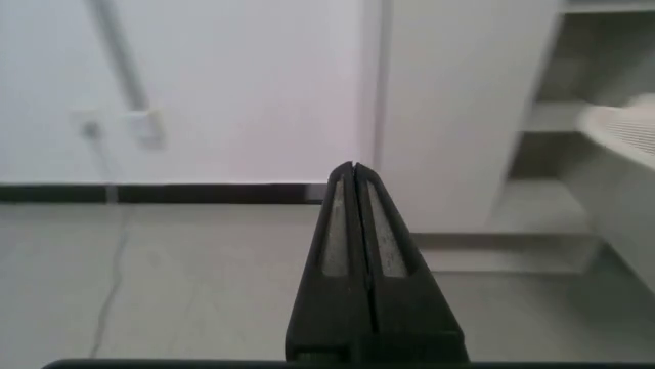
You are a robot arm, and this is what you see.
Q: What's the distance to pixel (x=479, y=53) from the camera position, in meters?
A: 0.40 meters
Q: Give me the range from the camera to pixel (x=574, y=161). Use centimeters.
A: 61 centimeters
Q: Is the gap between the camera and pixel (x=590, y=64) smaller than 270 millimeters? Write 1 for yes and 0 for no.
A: 0
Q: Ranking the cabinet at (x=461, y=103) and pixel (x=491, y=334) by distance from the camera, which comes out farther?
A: Pixel (x=491, y=334)
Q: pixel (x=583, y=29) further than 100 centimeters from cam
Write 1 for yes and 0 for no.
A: 0
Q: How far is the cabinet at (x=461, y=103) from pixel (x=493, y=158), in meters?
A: 0.11 meters
